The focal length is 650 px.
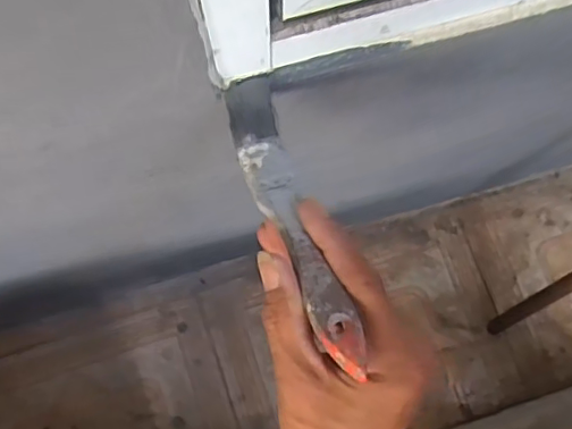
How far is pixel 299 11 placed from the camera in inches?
12.69

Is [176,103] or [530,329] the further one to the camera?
[530,329]

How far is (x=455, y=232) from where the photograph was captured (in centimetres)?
96.5

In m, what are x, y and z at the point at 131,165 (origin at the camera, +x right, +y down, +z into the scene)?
(-0.099, -0.031, 0.415)

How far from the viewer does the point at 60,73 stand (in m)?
0.280

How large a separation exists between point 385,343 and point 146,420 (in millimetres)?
703

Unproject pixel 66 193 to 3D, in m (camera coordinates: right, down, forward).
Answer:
(-0.143, -0.014, 0.423)

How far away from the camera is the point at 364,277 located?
0.956 ft

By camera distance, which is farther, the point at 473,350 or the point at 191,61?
the point at 473,350

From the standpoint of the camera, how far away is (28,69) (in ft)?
0.878

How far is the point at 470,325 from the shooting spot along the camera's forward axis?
93.1 centimetres

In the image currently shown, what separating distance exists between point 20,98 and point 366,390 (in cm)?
20.0

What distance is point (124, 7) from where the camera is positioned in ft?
0.832

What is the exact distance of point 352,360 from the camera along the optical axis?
27.3cm

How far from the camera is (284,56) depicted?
0.350m

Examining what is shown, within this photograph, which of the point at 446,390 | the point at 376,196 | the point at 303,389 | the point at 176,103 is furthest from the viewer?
the point at 446,390

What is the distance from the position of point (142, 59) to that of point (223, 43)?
0.146 feet

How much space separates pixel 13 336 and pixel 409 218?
0.605 m

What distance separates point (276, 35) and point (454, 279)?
690 mm

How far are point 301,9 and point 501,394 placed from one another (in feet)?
2.473

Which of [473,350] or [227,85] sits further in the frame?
[473,350]

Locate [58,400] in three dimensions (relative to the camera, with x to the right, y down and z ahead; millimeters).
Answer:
(-324, 265, 922)

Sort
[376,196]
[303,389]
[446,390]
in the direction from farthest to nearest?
[446,390]
[376,196]
[303,389]
